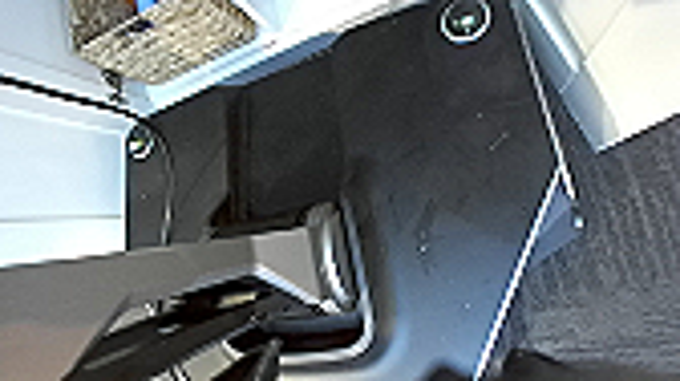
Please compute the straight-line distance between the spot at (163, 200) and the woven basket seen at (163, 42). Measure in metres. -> Around 0.336 m.
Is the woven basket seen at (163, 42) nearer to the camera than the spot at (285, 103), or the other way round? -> the spot at (285, 103)
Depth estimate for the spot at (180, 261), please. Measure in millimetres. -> The spot at (180, 261) sits about 227 mm away.
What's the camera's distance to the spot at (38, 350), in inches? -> It's 6.0 in away.
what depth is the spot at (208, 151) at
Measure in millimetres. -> Somewhere near 558 mm.
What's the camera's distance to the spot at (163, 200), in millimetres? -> The camera is 581 mm from the spot at (163, 200).
